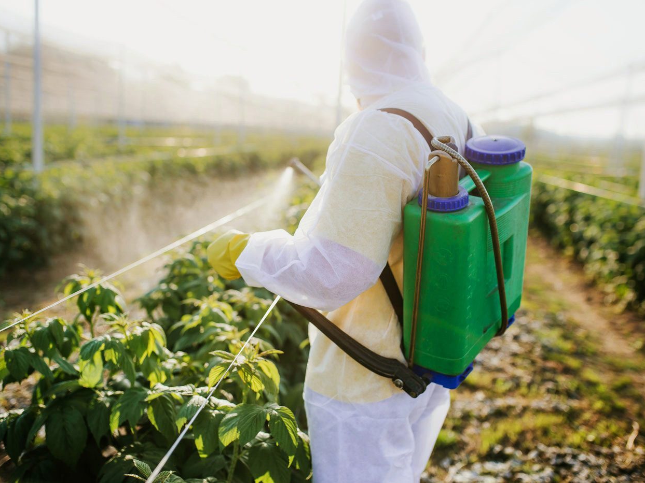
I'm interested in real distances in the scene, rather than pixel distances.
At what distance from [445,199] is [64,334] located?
4.12ft

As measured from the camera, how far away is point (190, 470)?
145 centimetres

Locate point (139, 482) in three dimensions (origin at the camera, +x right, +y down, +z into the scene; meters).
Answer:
(-0.53, 0.69, 1.40)

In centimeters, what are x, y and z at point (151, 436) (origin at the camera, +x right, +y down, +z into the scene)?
(-58, 66, 164)

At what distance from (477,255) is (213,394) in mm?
958

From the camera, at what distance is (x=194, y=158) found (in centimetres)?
1087

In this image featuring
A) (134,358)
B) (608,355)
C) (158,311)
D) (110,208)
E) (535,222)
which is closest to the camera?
(134,358)

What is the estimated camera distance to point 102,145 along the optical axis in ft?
41.9

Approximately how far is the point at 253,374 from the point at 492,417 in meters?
2.25

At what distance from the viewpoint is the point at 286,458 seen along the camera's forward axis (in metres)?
1.43

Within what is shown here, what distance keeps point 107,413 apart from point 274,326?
3.22 ft

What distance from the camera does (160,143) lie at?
16.2 meters

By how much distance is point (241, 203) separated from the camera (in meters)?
10.0

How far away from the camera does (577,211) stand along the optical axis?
6.92 metres

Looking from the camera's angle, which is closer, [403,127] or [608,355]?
[403,127]

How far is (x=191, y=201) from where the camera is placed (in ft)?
31.4

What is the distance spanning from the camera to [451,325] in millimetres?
1297

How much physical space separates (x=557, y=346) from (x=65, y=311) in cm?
416

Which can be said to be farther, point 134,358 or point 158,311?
point 158,311

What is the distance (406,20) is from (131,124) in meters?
35.8

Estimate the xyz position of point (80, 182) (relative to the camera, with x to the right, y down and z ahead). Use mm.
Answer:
(-2940, -721, 5900)

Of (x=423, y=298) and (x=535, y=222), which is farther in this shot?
(x=535, y=222)

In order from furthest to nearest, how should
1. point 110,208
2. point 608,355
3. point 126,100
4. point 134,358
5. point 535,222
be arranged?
point 126,100 > point 535,222 > point 110,208 > point 608,355 > point 134,358
